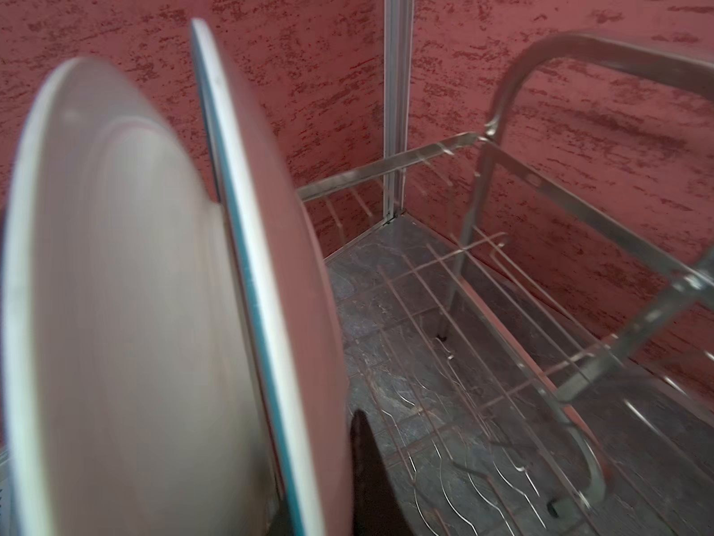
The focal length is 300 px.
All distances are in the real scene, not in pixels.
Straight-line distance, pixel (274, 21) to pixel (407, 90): 26.8 cm.
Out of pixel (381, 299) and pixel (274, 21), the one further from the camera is pixel (381, 299).
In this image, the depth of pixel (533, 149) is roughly 44.6 cm.
